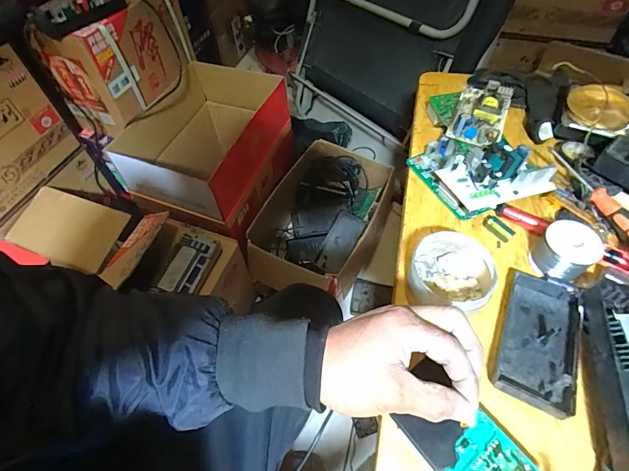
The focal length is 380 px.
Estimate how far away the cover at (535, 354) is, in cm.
38.3
